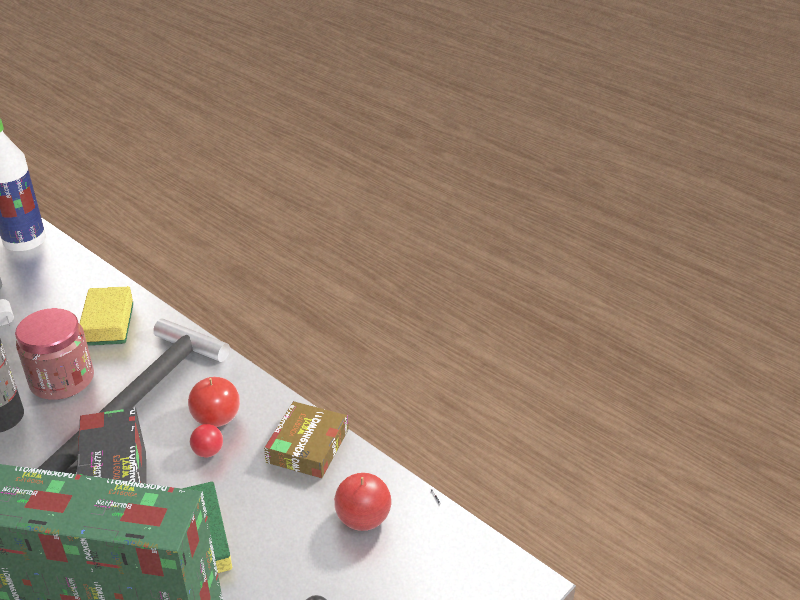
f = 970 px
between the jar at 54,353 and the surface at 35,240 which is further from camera surface at 35,240
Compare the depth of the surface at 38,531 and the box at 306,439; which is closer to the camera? surface at 38,531
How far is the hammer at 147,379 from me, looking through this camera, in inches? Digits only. 49.3
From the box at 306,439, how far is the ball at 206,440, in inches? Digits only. 4.7
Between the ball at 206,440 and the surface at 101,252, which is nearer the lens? ball at 206,440
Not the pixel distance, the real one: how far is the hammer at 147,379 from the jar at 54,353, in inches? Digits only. 4.7
